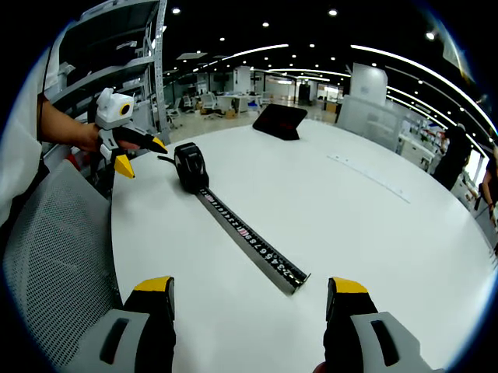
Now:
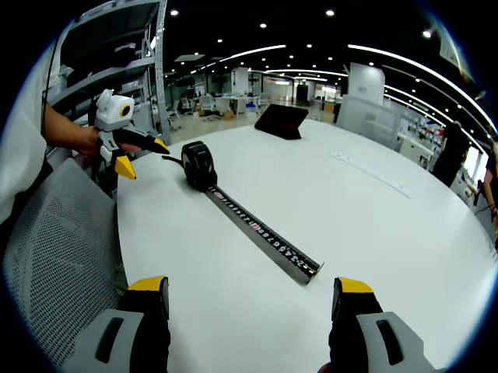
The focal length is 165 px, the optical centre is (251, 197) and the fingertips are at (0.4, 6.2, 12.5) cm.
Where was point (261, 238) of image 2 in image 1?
[248, 244]
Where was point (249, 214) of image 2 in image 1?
[238, 219]
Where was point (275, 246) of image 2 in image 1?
[262, 253]
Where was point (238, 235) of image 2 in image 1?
[227, 241]
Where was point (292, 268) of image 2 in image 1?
[278, 277]
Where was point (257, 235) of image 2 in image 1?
[244, 241]
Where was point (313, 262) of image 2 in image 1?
[300, 272]
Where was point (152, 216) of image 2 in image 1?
[146, 216]
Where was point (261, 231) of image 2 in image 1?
[249, 237]
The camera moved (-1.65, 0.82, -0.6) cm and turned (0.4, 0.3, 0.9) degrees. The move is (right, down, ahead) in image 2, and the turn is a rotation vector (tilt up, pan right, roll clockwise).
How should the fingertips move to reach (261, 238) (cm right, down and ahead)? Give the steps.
Same point in image 1: (248, 244)
Lens distortion: small
With the camera's turn undone = (248, 244) rotated by (-0.4, -0.3, -0.9) degrees = (248, 245)
Disparity in x = 248 - 261 = -13 px
Pixels from centre = 248 - 251 = -3 px
Depth = (focal length * move right - pixels from centre * move ahead) / disparity = (165 * (-1.65) - (-3) * (-0.6)) / (-13) = (-272.25 - 1.8) / (-13) = -274.05 / (-13) = 21.1 cm
Right of the camera ~ 1.4 cm
Down from the camera ~ 5.4 cm
Offset = (right, down, depth) - fingertips = (1.4, 5.4, 21.1) - (0.4, 6.2, 12.5) = (1.0, -0.8, 8.6) cm
Between the fingers? no
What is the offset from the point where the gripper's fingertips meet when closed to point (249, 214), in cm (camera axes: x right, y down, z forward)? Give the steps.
Same point in image 1: (238, 219)
Lens distortion: small
With the camera's turn undone = (238, 219) rotated by (-0.4, -0.3, -0.9) degrees = (237, 220)
Disparity in x = 237 - 249 = -12 px
Pixels from centre = 237 - 251 = -14 px
Depth = (focal length * move right - pixels from centre * move ahead) / disparity = (165 * (-1.65) - (-14) * (-0.6)) / (-12) = (-272.25 - 8.4) / (-12) = -280.65 / (-12) = 23.4 cm
Right of the camera = (x - centre x) * depth / focal length = (249 - 251) * 23.4 / 165 = -0.3 cm
Down from the camera = (y - centre y) * depth / focal length = (214 - 197) * 23.4 / 165 = 2.4 cm
Offset = (right, down, depth) - fingertips = (-0.3, 2.4, 23.4) - (0.4, 6.2, 12.5) = (-0.7, -3.8, 10.9) cm
Between the fingers? no
